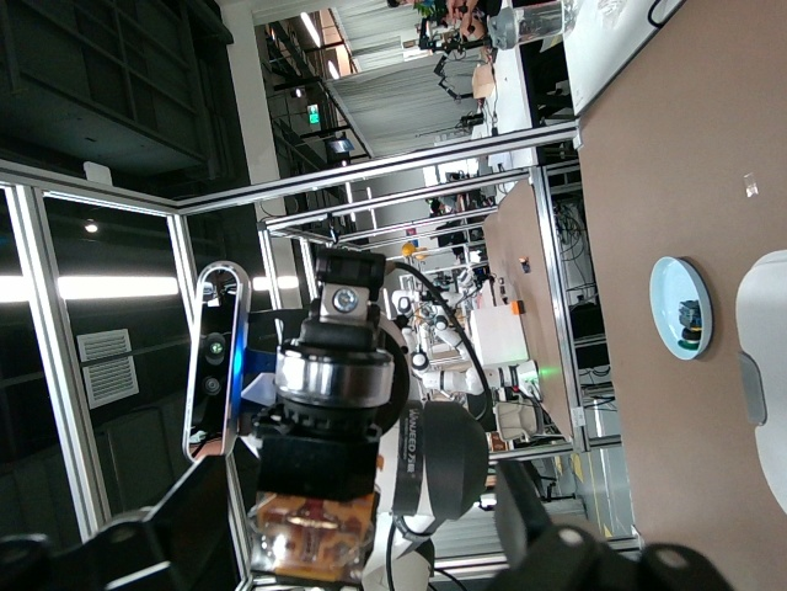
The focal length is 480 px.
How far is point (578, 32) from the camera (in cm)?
115.5
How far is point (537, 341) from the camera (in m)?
2.48
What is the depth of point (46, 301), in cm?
95.4
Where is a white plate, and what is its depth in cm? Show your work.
Position in the image: (676, 282)
Opposite edges: (674, 258), (688, 358)
Span in pixels = √((688 - 674)² + (358 - 258)²) = 101 px
Real span ≈ 17.9 cm
Distance from the camera = focal length × real span / span in pixels = 480 × 17.9 / 101 = 85.1 cm
